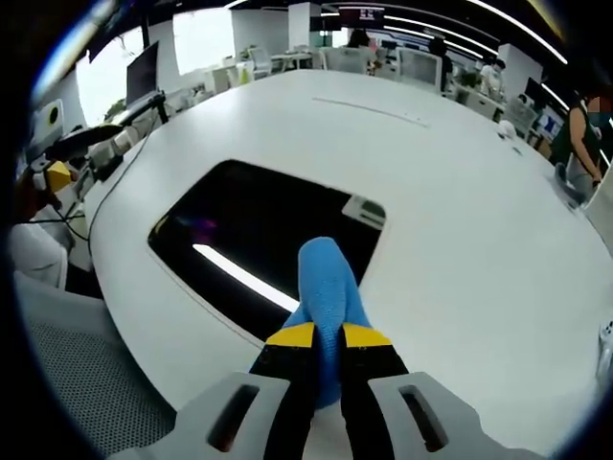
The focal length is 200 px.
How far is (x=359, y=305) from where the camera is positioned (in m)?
0.124

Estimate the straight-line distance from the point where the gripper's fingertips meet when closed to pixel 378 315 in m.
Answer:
0.035

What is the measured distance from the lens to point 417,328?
129 mm

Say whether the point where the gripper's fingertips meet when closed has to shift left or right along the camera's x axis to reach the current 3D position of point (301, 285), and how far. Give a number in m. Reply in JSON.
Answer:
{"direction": "left", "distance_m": 0.023}

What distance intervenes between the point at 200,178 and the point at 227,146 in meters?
0.091

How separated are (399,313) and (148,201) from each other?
340 millimetres

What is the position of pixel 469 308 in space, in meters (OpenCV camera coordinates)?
(0.133, 0.065, 0.134)

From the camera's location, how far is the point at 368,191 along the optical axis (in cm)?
21.6

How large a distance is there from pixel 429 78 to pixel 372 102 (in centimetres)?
149.3

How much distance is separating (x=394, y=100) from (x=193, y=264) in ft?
2.041

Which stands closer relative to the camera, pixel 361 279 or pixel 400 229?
pixel 361 279

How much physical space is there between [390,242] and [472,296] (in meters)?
0.098

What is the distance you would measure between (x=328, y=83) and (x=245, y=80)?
343.3 centimetres

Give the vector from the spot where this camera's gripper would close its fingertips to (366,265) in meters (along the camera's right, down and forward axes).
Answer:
(0.026, -0.030, 0.029)

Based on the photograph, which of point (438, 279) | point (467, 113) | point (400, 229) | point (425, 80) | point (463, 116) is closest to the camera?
point (438, 279)

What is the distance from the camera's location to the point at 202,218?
187 millimetres

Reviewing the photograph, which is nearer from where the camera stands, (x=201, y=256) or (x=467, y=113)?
(x=201, y=256)

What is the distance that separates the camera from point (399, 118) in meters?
0.369

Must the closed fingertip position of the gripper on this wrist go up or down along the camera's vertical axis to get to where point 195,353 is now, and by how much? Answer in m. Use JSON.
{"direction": "down", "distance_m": 0.036}

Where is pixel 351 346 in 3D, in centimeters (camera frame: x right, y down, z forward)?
(1.5, 5.0, 8.0)

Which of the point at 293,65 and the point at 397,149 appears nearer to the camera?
the point at 397,149

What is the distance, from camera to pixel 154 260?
161mm

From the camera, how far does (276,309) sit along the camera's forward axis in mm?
136

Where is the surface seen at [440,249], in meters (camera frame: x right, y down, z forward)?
(0.117, 0.015, 0.170)

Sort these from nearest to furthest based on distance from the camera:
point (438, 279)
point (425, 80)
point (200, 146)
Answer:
point (438, 279) < point (200, 146) < point (425, 80)

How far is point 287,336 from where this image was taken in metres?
0.089

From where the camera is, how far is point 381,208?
194 millimetres
